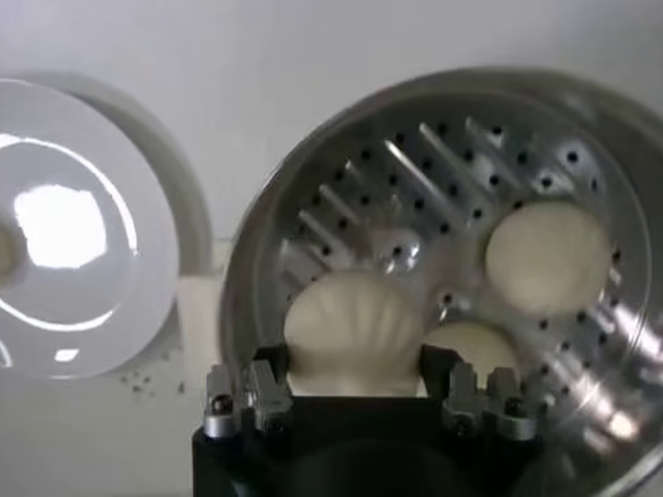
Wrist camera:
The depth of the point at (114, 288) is 489 millimetres.
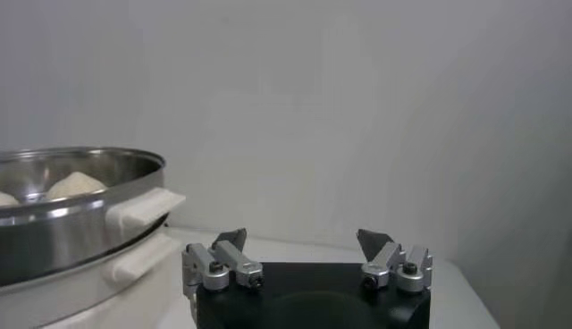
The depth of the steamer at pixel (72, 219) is 278 millimetres.
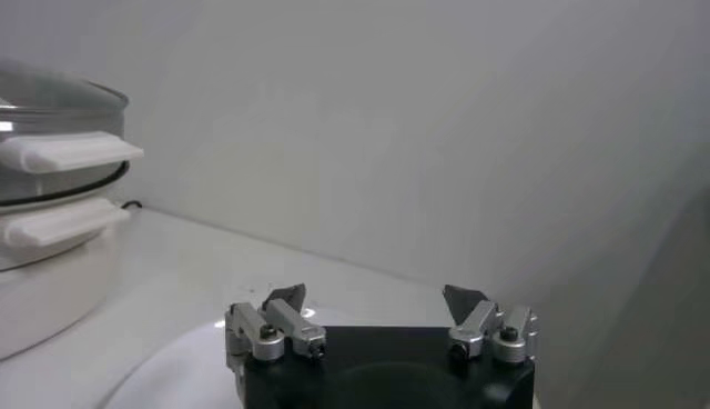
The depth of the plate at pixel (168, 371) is 320 millimetres.
